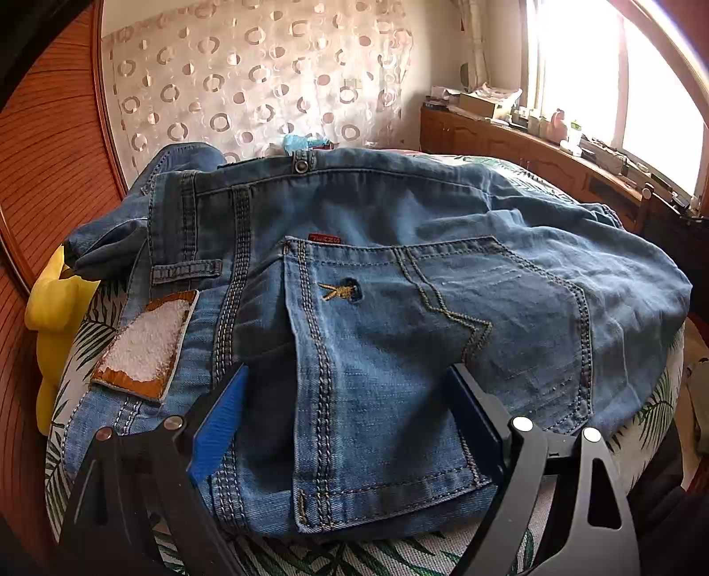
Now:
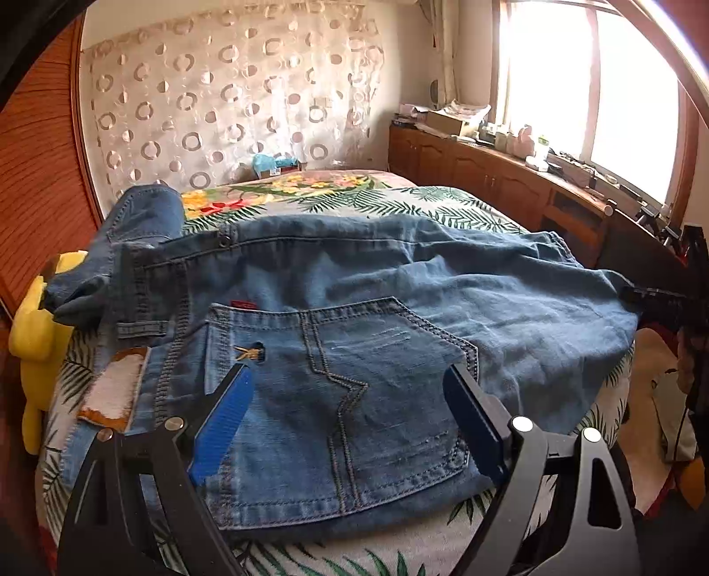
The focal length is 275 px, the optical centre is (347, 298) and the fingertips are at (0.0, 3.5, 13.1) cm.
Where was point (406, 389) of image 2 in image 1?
[529, 330]
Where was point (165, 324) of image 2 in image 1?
[219, 263]
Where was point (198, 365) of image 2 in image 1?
[274, 306]
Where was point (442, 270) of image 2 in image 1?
[522, 221]
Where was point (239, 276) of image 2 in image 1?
[315, 209]
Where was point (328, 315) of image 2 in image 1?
[427, 251]
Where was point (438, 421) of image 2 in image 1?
[562, 366]
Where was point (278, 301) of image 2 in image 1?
[364, 238]
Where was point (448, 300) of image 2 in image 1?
[538, 247]
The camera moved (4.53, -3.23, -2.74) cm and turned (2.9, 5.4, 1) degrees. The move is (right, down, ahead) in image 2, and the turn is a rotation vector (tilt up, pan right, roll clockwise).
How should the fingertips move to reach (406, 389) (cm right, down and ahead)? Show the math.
Same point in image 1: (529, 330)
Lens distortion: too large to triangulate
Depth ≈ 14.8 cm
Right of the camera ≈ 3.4 cm
Down from the camera ≈ 5.2 cm
Offset = (right, down, depth) − fingertips = (3.4, 5.2, 14.8) − (0.0, 3.5, 13.1) = (3.4, 1.7, 1.7) cm
Would closing now pinch that exact spot? no
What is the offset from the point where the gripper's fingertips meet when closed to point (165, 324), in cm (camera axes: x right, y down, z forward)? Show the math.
Same point in image 1: (219, 263)
Lens distortion: too large to triangulate
Depth ≈ 17.6 cm
Right of the camera ≈ -13.8 cm
Down from the camera ≈ 2.0 cm
Offset = (right, down, depth) − fingertips = (-13.8, 2.0, 17.6) − (0.0, 3.5, 13.1) = (-13.8, -1.5, 4.5) cm
Would closing now pinch that exact spot? no
